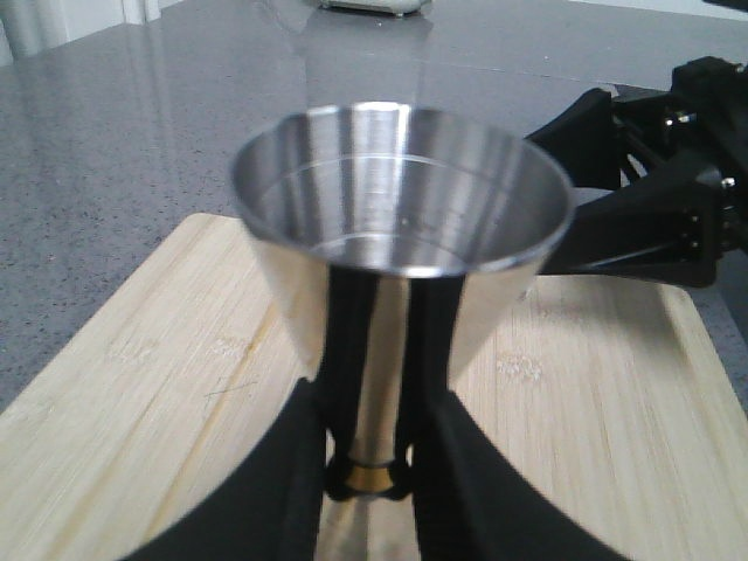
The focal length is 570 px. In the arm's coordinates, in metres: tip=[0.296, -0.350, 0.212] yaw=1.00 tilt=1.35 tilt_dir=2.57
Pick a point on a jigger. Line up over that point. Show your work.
Jigger: at (401, 222)
Where the gripper would land: (372, 420)
Offset right in the image ≈ 0.005 m
Offset up in the image ≈ 0.019 m
Image right, in the arm's axes = (cos(yaw), sin(yaw)) = (cos(1.00), sin(1.00)) = (0.540, 0.841)
Image up, in the arm's axes = (-sin(yaw), cos(yaw)) = (-0.841, 0.540)
Move = offset right * image right + offset up * image up = 0.005 * (0.540, 0.841) + 0.019 * (-0.841, 0.540) = (-0.013, 0.014) m
New position = tip + move = (0.296, -0.350) + (-0.013, 0.014) = (0.283, -0.336) m
Distance to move = sqrt((-0.013)^2 + 0.014^2) = 0.019 m
Lined up to begin with (within 0.02 m)? 0.019 < 0.02, so yes
